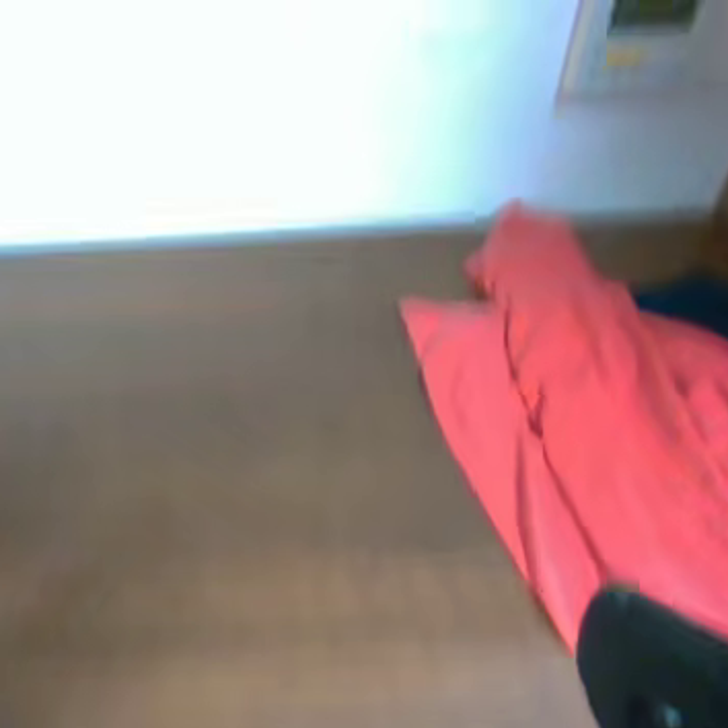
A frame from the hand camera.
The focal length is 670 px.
* **the fabric @ (692, 484) offset from the gripper tips along pointing direction:** 0.294m.
* **the fabric @ (692, 484) lateral side vs the fingertips:** Right.
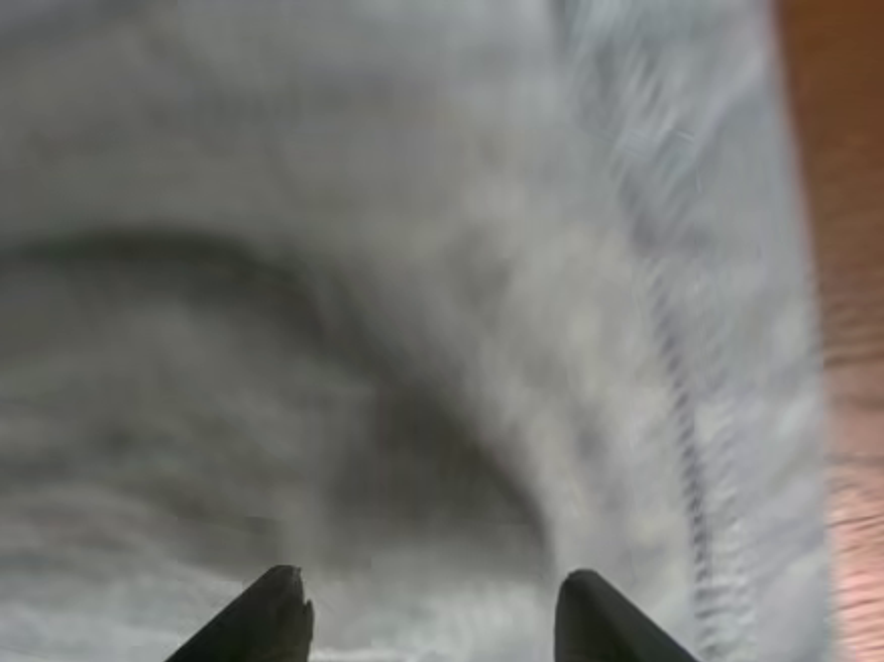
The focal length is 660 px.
* **the fabric @ (295, 281) offset from the gripper tips along pointing direction:** 0.020m.
* **the fabric @ (295, 281) lateral side vs the fingertips:** Left.
